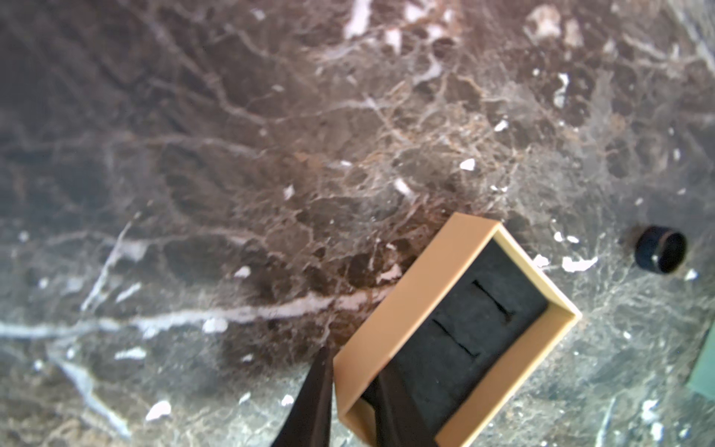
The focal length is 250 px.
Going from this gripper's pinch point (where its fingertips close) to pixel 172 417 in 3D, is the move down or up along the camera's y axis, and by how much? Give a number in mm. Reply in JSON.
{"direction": "down", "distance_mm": 19}

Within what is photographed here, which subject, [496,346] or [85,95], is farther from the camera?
[496,346]

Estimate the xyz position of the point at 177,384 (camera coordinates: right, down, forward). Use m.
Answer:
(-0.063, 0.057, 0.091)

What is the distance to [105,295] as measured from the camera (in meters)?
0.081

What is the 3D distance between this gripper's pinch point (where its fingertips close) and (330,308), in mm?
19

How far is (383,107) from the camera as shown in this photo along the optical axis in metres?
0.091

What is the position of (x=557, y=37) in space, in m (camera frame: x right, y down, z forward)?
(0.083, -0.068, 0.101)

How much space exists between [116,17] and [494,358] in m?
0.161

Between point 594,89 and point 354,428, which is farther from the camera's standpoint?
point 594,89

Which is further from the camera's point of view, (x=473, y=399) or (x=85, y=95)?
(x=473, y=399)

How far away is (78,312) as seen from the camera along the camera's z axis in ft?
0.264

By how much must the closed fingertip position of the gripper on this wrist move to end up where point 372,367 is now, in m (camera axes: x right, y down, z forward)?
(0.007, -0.005, -0.015)

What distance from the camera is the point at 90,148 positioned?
2.93 inches

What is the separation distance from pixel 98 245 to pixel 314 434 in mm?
84

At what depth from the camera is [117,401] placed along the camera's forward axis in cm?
8.8

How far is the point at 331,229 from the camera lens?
94 mm

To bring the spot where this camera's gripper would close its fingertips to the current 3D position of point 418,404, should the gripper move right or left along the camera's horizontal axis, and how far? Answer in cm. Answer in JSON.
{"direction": "right", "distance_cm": 2.6}

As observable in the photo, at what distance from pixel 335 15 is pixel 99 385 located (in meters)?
0.142

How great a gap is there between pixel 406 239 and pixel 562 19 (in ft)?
0.339

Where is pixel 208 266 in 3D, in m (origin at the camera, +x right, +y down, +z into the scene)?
(-0.049, 0.016, 0.087)

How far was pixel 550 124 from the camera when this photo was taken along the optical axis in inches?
4.20

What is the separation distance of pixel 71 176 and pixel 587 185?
198 millimetres

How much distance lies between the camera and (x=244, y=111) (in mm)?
81

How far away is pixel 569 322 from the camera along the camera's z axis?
3.40 inches

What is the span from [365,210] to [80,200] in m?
0.090
